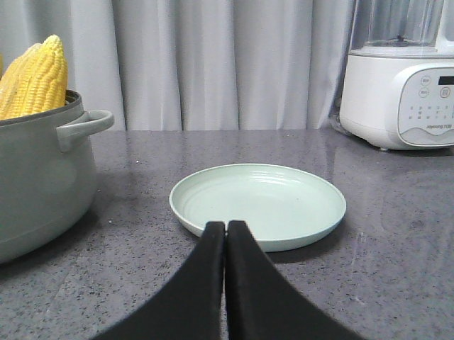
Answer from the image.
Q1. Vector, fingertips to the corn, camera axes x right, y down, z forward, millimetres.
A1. [-204, -112, 254]

